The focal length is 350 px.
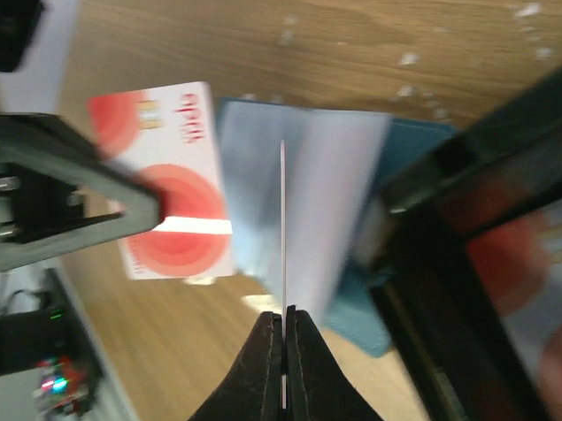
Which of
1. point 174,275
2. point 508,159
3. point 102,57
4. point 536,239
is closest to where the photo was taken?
point 508,159

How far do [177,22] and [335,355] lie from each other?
291 millimetres

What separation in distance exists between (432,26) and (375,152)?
0.070 metres

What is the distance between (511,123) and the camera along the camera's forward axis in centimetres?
6.2

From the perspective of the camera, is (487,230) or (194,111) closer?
(487,230)

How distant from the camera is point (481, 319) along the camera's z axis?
0.123 metres

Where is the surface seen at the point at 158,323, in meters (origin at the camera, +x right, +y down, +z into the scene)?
(-0.099, 0.091, 0.278)

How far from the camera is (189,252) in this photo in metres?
0.158

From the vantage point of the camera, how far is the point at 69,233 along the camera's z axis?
5.95 inches

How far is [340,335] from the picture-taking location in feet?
0.539

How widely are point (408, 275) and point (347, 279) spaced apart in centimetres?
5.2

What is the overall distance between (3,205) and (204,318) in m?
0.139

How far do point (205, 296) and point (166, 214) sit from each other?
10.4 centimetres

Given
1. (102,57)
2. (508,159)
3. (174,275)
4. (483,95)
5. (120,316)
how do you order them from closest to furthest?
(508,159), (483,95), (174,275), (120,316), (102,57)

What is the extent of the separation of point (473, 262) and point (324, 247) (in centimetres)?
5.5

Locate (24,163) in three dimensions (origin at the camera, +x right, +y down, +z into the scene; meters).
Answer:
(-0.104, -0.019, 0.139)

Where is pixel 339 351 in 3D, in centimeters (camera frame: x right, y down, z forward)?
(2.9, 6.9, 16.9)

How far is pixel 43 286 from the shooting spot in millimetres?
454

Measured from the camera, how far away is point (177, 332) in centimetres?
26.1

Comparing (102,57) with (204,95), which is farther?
(102,57)

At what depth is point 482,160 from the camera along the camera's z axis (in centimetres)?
6.5

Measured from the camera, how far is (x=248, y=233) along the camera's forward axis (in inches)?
7.82

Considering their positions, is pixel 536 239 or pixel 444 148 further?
pixel 536 239
